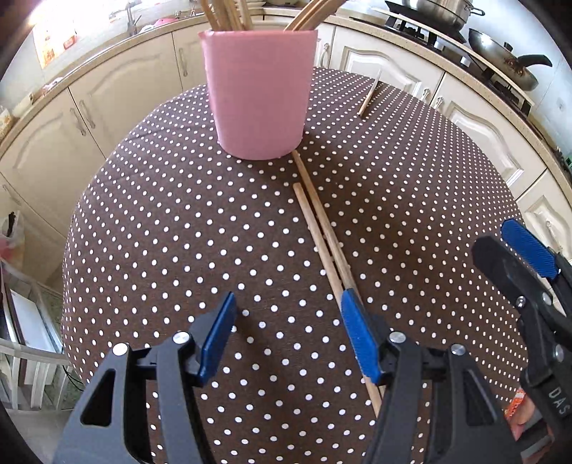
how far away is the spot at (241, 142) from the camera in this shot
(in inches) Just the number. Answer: 6
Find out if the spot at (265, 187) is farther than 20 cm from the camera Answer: no
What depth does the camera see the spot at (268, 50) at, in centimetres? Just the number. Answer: 9
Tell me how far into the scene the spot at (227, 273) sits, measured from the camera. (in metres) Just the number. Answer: 0.13
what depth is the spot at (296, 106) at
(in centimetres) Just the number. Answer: 14
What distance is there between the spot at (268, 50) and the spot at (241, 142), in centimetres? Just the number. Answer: 8
